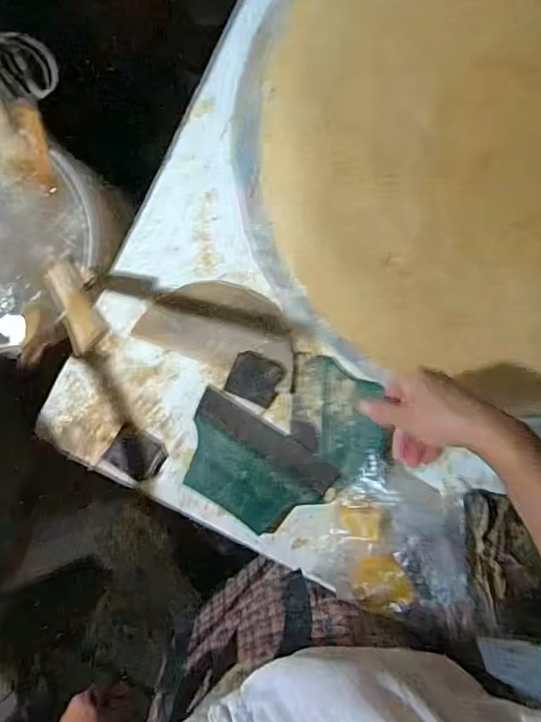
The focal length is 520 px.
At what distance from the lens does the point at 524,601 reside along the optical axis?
652 millimetres

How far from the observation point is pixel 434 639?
61.0 centimetres

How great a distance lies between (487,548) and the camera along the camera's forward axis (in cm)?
63.5

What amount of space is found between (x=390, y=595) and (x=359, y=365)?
27.3 cm

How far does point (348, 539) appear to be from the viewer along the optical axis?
2.109 ft

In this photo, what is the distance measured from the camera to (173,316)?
65.3cm

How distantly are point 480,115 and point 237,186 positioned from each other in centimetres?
29.0

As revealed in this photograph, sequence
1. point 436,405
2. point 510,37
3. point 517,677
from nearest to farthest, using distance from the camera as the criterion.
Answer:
1. point 436,405
2. point 510,37
3. point 517,677

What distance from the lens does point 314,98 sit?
0.583 metres

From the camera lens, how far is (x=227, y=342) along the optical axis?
653 mm

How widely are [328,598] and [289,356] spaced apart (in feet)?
1.060

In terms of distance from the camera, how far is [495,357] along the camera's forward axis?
60.6 cm

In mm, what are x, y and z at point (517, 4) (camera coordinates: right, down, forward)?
(273, -394, 580)

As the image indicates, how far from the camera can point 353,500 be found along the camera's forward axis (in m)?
0.640

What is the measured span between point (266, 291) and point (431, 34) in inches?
13.44

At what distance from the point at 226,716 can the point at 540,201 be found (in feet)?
1.968

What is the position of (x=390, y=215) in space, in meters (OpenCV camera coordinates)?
(0.138, -0.168, 0.599)

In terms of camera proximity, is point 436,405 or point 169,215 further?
point 169,215

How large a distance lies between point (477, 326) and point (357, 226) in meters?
0.184

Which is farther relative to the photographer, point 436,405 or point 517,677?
point 517,677

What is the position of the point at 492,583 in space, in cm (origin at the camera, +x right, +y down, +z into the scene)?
(26.8, 26.9, 62.8)

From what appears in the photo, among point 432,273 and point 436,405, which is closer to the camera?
point 436,405

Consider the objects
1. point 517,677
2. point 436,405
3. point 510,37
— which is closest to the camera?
point 436,405
